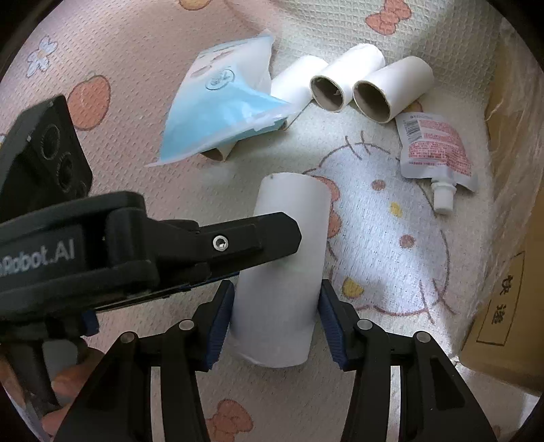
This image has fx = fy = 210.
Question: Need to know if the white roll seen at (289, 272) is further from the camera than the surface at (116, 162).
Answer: No

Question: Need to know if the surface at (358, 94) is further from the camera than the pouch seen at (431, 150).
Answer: Yes

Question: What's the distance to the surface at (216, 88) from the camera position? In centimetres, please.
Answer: Roughly 10.6 centimetres from the viewpoint.

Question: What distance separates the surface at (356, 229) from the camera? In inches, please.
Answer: That's 5.2 inches.

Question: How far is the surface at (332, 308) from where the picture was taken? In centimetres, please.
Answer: It's roughly 8.8 centimetres from the lens.

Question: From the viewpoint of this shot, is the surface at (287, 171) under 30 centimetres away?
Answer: Yes

